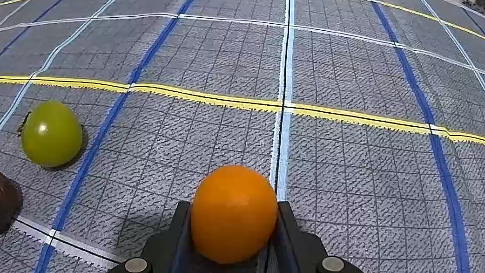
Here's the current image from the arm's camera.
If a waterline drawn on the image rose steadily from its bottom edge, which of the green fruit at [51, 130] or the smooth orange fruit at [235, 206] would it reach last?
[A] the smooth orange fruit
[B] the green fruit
B
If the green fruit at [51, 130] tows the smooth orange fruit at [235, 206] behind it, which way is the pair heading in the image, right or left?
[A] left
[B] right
A
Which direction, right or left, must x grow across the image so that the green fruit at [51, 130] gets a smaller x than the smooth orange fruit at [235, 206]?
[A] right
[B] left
A
